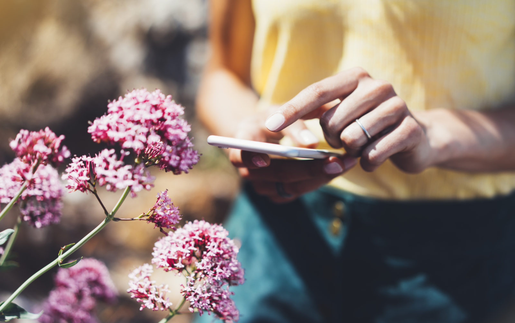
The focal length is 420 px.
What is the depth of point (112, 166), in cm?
26.6
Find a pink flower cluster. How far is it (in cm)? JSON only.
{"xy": [148, 129], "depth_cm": 27.3}
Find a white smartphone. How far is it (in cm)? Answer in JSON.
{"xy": [270, 147], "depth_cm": 31.4}
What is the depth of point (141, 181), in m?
0.268
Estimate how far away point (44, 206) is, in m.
0.322
